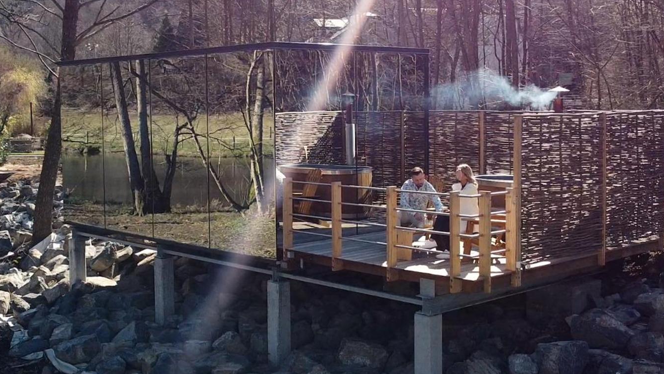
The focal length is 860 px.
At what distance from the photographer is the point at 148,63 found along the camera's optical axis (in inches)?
481

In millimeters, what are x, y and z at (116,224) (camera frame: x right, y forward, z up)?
(-3384, 13364, -585)

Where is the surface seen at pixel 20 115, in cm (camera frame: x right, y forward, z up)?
(-1377, 3723, 316)

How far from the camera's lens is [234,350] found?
11171 millimetres

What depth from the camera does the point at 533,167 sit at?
9191 mm

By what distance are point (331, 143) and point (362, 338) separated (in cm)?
281

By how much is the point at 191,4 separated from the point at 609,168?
1923 cm

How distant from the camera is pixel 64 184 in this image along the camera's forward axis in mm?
14962

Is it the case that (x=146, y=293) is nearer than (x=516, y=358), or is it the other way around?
(x=516, y=358)

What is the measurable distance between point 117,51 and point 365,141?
2740cm

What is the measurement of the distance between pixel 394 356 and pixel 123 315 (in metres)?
4.78

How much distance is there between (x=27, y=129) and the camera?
36007 millimetres

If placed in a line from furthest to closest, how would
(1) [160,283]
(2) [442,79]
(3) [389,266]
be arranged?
(2) [442,79] → (1) [160,283] → (3) [389,266]

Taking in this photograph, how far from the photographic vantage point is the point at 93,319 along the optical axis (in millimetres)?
12783

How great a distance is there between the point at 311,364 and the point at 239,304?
97.4 inches

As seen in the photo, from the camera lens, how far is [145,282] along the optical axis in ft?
46.3

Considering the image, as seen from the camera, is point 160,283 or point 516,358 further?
point 160,283

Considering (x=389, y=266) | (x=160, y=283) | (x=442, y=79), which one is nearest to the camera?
(x=389, y=266)

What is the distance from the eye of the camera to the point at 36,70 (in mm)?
43772

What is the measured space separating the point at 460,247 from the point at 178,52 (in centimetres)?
479

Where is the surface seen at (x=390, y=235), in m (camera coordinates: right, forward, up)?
(0.62, 9.26, -0.51)

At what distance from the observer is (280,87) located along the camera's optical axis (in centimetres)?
1024

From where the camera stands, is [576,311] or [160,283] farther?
[160,283]
